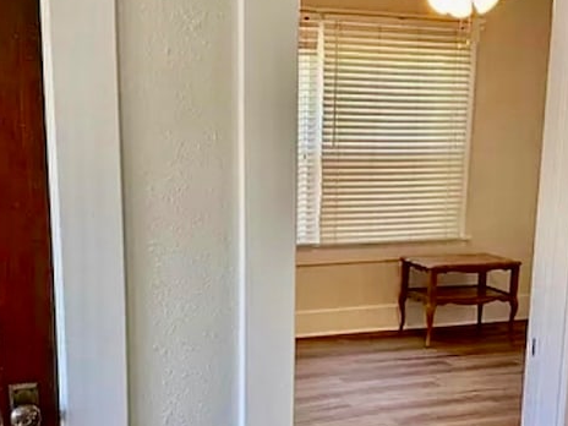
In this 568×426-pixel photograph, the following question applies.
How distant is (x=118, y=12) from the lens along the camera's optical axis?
1236mm

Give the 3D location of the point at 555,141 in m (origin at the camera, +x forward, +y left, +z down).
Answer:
(1.88, -0.71, -0.19)

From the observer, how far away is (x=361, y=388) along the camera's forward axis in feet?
13.0

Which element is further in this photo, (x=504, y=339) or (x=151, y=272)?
(x=504, y=339)

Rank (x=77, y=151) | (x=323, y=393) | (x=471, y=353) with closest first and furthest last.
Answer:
(x=77, y=151) → (x=323, y=393) → (x=471, y=353)

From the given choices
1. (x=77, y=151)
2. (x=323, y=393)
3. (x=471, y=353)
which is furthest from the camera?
(x=471, y=353)

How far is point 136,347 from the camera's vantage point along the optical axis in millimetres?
1337

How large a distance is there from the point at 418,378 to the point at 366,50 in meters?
2.12

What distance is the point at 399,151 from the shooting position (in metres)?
4.95

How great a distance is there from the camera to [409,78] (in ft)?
16.0

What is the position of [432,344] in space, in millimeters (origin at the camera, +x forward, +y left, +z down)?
(4756, -981, 868)

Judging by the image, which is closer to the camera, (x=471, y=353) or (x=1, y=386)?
(x=1, y=386)

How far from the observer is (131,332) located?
1.33m

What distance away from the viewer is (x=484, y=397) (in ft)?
12.7

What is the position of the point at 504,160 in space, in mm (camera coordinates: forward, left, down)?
(5259, -1610, -379)

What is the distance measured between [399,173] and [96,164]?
153 inches

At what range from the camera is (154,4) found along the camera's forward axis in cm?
126

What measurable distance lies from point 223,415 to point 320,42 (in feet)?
11.7

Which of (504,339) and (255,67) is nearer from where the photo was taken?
(255,67)

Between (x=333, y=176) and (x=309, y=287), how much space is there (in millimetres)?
753

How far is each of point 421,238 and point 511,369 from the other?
116cm

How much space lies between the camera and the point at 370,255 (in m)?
4.96

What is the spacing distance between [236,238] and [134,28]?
1.37 feet
